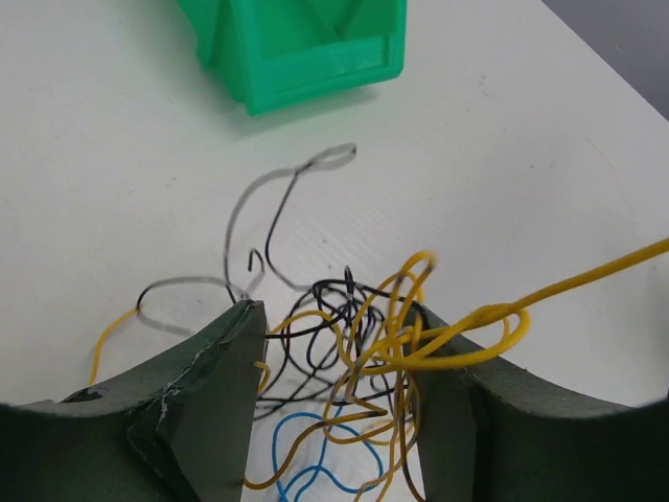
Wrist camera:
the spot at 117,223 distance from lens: 233 mm
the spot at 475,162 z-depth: 352 mm
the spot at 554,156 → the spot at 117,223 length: 350 mm
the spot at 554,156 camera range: 393 mm
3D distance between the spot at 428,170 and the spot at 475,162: 48 mm
